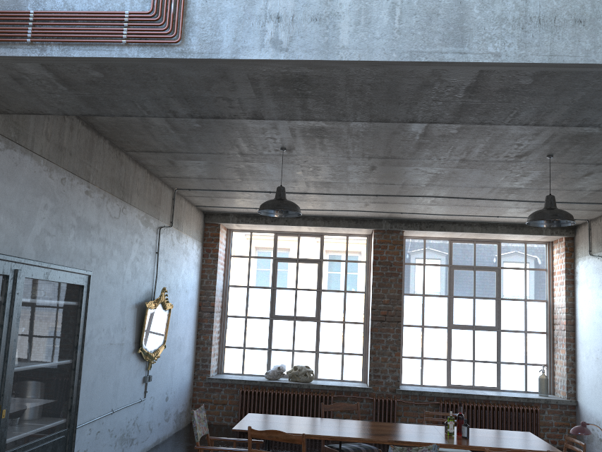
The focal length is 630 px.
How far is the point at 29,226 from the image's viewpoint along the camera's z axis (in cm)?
539

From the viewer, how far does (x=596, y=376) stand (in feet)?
33.4

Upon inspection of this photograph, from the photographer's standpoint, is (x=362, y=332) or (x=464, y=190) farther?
(x=362, y=332)

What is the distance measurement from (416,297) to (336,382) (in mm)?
2263

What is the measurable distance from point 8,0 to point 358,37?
2.09m

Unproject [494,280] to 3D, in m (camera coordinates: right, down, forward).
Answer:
(3.75, 1.05, 12.20)

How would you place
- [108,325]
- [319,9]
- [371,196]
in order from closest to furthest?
[319,9], [108,325], [371,196]

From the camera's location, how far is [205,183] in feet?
30.5

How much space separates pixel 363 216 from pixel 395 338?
229 centimetres

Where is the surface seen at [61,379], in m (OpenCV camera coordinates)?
(-1.88, 1.20, 4.86)

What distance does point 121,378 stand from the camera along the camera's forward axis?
779 cm

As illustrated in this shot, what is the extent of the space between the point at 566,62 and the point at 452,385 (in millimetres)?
9501

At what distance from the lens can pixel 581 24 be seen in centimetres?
342

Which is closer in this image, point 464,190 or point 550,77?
point 550,77

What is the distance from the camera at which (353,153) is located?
7212 mm

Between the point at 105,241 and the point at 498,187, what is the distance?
17.0 ft

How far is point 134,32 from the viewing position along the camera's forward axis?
11.7 ft

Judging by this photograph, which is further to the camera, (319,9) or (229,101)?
(229,101)

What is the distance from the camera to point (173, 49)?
3.57 metres

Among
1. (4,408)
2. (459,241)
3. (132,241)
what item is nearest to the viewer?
(4,408)

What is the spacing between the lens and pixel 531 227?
1143 centimetres

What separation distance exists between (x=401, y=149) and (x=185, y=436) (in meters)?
6.13

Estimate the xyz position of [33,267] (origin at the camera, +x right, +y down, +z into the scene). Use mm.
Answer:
(-1861, 287, 4323)
